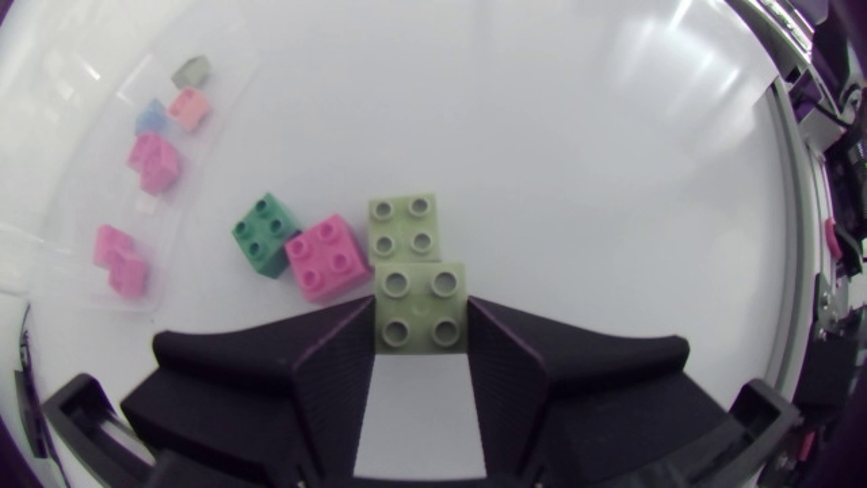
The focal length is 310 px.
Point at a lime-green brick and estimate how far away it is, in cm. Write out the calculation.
Pixel: (421, 301)
Endpoints: (421, 263), (421, 353)
Size in the image = 353 − 263 = 90 px
Actual size ≈ 3.1 cm
Distance = focal length × actual size ÷ size in the image = 310 × 3.1 ÷ 90 = 10.7 cm
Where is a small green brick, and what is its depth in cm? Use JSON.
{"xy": [267, 232], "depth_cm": 13.9}
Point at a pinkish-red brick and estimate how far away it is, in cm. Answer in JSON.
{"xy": [329, 255], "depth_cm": 13.1}
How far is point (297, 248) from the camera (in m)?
0.135
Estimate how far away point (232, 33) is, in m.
0.256
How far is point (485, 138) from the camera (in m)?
0.167
